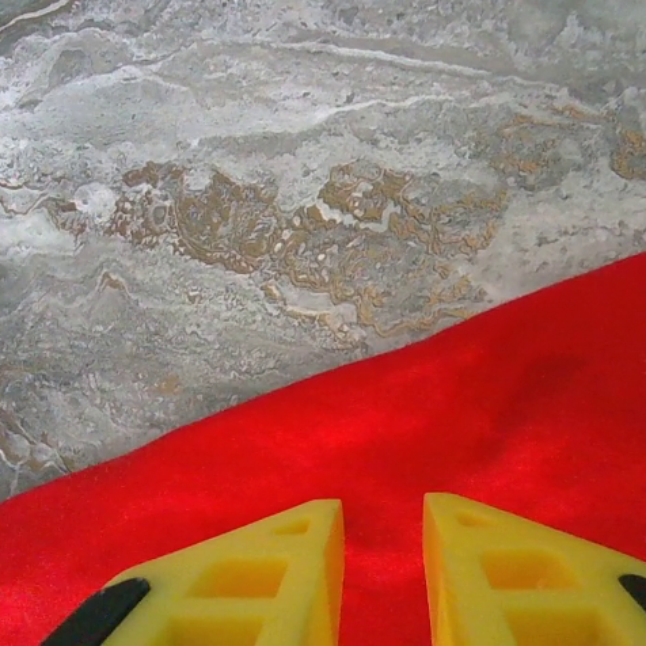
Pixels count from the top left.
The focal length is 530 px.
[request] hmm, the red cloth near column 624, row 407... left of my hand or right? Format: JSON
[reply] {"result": "right"}
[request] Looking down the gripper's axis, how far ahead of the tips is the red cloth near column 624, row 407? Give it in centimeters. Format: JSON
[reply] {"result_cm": 2.3}
